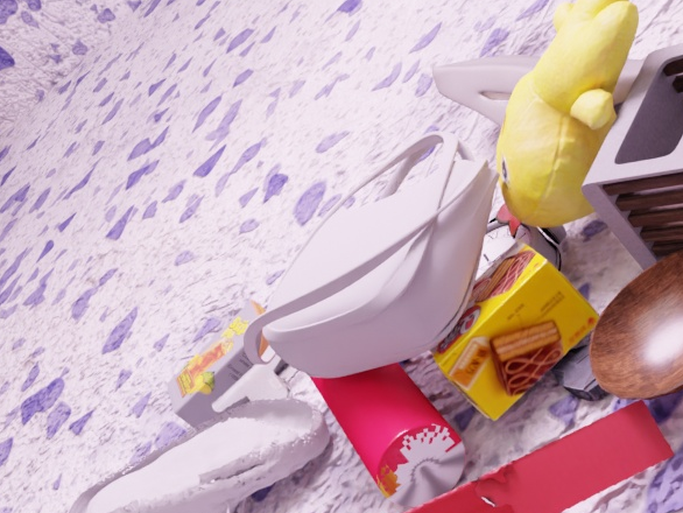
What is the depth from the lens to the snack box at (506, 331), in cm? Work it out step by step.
Edges: (451, 383), (566, 277)
True span parallel to the image plane ≈ 11.2 cm
Apparent span = √((566 − 451)² + (383 − 277)²) = 156 px
Focal length ≈ 1070 px
Depth = focal length × true span / apparent span = 1070 × 11.2 / 156 = 76.8 cm
